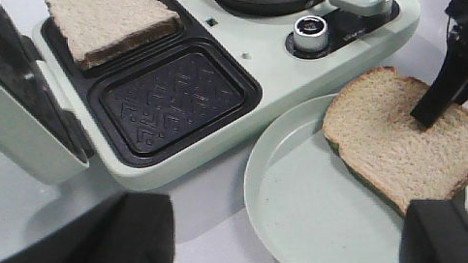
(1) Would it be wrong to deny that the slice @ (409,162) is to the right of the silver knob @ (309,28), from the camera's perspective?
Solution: yes
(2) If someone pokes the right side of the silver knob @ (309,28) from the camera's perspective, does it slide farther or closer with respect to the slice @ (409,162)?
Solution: farther
